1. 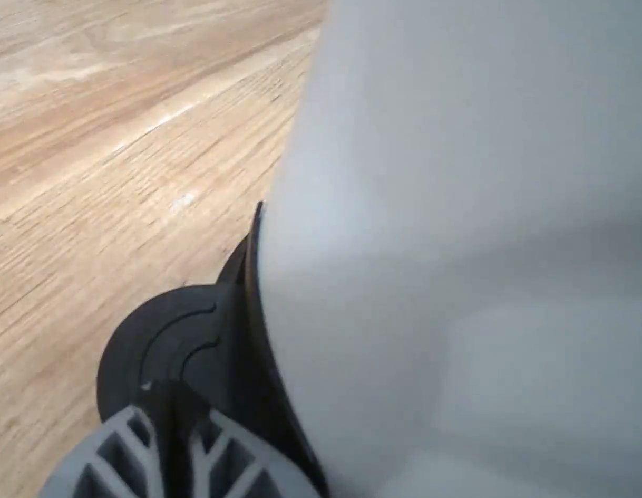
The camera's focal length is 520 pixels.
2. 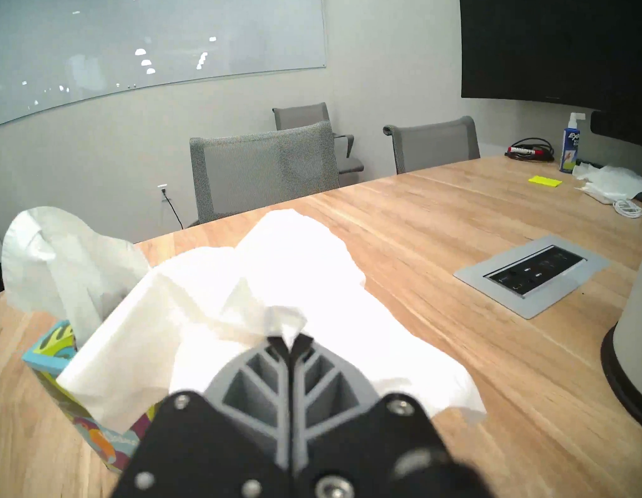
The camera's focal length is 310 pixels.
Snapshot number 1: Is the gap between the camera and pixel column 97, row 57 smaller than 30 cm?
Yes.

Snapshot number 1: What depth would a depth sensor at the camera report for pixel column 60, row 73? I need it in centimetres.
21.0

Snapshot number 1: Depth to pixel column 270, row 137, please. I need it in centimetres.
21.9

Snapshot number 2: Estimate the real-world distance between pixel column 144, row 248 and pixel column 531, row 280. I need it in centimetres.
68.2

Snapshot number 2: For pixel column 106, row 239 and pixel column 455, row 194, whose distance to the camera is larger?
pixel column 455, row 194

